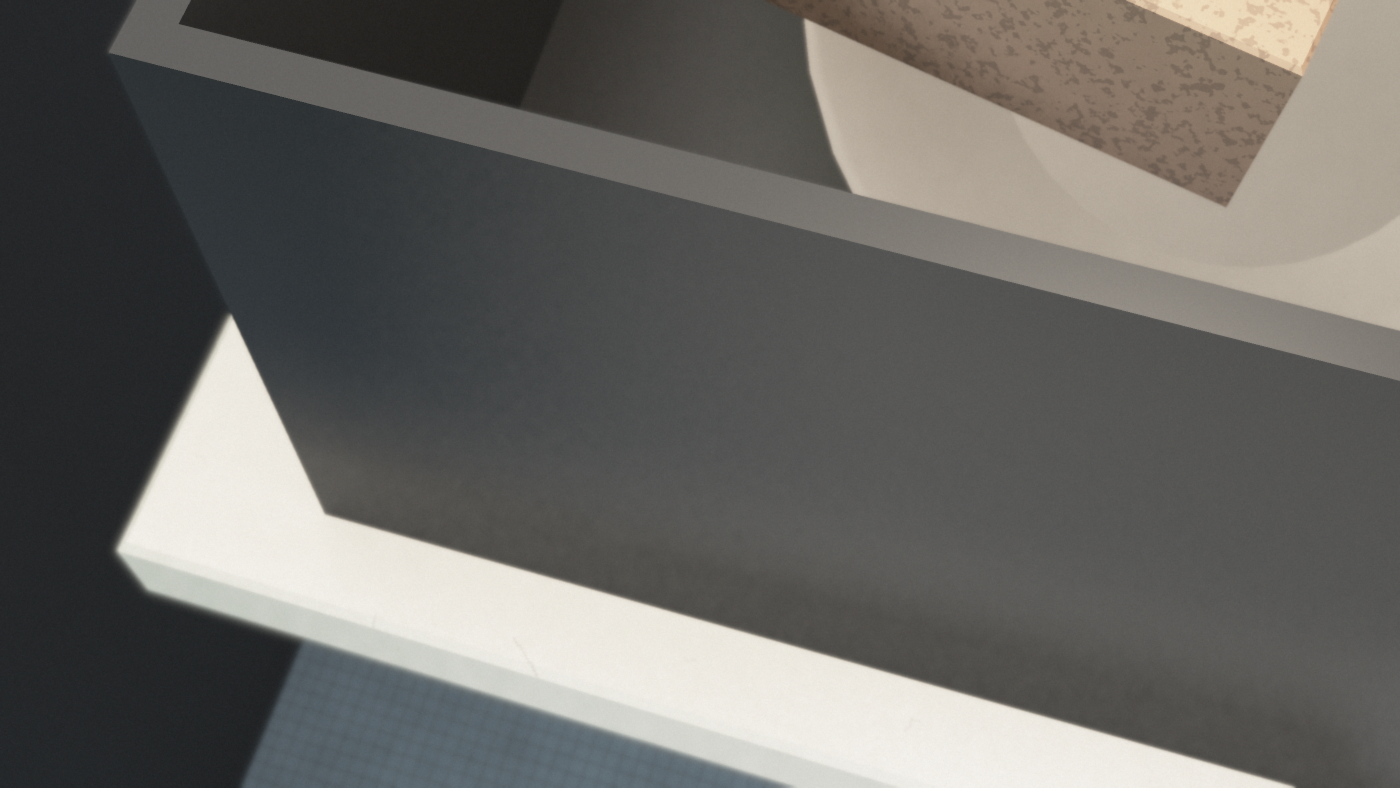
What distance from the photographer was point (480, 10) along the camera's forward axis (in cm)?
38.8

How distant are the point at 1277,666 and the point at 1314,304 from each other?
9.2 centimetres

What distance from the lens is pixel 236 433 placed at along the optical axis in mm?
406

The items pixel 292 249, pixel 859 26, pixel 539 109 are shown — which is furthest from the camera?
pixel 539 109

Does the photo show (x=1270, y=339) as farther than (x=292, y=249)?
No

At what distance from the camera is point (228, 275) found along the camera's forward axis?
299 millimetres

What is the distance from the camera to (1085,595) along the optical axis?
1.033 feet

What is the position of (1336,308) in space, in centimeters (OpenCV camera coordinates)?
(13.5, -1.8, 37.3)

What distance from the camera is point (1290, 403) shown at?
0.238 meters

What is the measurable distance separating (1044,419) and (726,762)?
16.5 cm

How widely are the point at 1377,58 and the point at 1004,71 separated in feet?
0.411

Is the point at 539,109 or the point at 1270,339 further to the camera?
the point at 539,109

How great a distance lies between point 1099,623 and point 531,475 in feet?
0.362

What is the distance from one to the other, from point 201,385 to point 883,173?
168 millimetres

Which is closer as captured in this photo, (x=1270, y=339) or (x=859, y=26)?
(x=1270, y=339)

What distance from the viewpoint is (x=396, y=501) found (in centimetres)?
37.6

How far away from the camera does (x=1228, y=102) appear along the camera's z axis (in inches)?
10.94

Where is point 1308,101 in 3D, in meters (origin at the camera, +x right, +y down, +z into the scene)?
(0.131, -0.063, 0.379)

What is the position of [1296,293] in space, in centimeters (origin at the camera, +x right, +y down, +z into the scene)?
(12.7, -2.1, 37.5)

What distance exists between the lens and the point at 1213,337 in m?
0.229

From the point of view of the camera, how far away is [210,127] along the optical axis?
0.255 m

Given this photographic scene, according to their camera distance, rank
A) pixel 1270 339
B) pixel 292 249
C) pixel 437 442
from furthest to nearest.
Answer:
1. pixel 437 442
2. pixel 292 249
3. pixel 1270 339

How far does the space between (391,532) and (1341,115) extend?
0.744 feet
